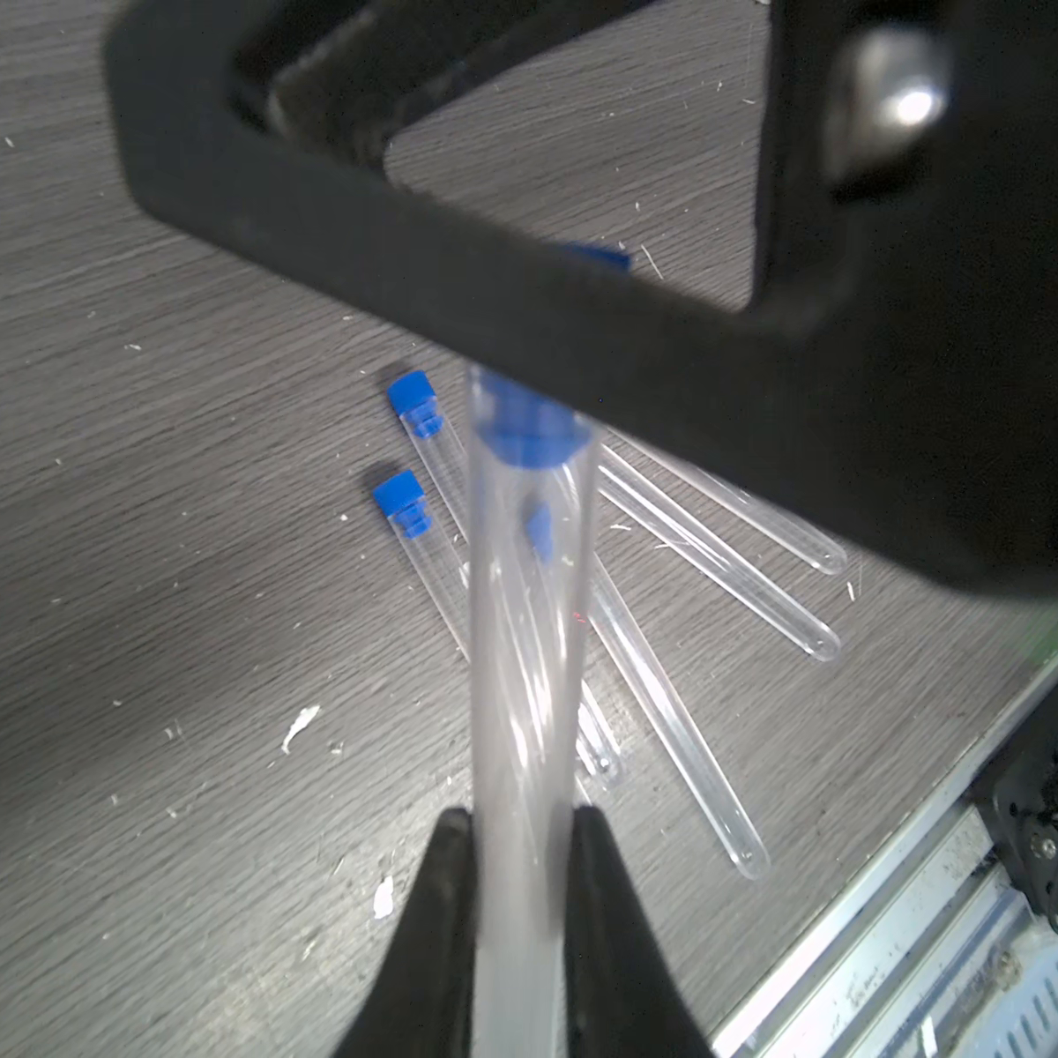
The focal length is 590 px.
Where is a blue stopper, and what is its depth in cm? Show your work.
Location: (398, 497)
Edge pixels: (389, 478), (422, 532)
Apparent span = sqrt((422 - 389)^2 + (532 - 478)^2) = 63 px
Real span ≈ 2.1 cm
Depth = focal length * real span / apparent span = 590 * 2.1 / 63 = 19.7 cm
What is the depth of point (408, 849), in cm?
19.7
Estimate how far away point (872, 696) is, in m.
0.273
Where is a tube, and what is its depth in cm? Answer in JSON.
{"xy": [733, 575], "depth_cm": 25.4}
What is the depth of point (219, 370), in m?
0.197
